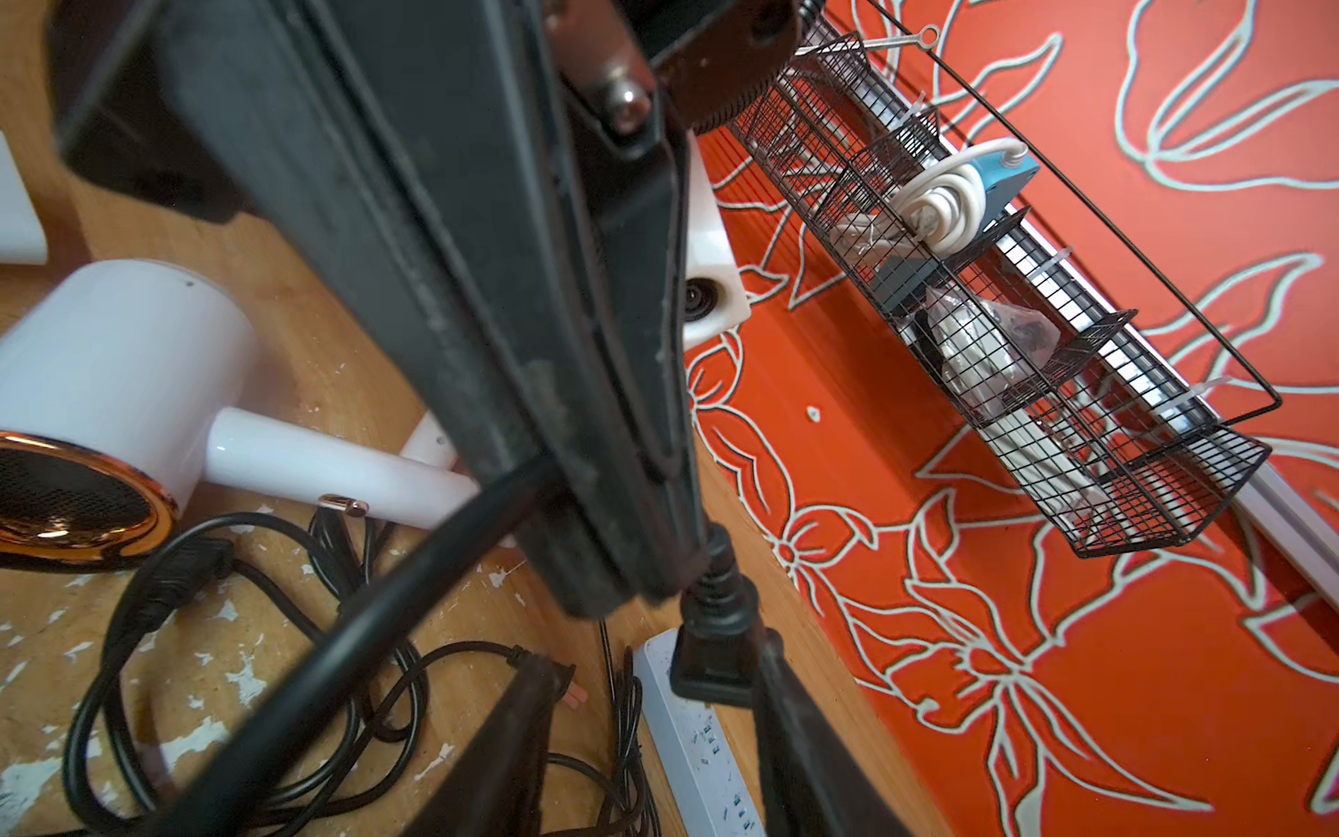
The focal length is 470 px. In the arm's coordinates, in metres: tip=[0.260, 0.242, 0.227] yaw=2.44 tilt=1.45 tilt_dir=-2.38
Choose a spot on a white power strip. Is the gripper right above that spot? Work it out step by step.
White power strip: at (694, 739)
Spot straight below the gripper: below the image
Offset right in the image ≈ 0.197 m
Offset up in the image ≈ 0.091 m
Image right, in the arm's axes = (cos(yaw), sin(yaw)) = (cos(2.44), sin(2.44)) = (-0.764, 0.645)
Image up, in the arm's axes = (-sin(yaw), cos(yaw)) = (-0.645, -0.764)
Move = offset right × image right + offset up × image up = 0.197 × (-0.764, 0.645) + 0.091 × (-0.645, -0.764) = (-0.209, 0.058) m
New position = tip + move = (0.260, 0.242) + (-0.209, 0.058) = (0.051, 0.300) m
Length of the move = √((-0.209)² + 0.058²) = 0.217 m
Lined up (within 0.02 m)? 0.217 ≥ 0.02, so no
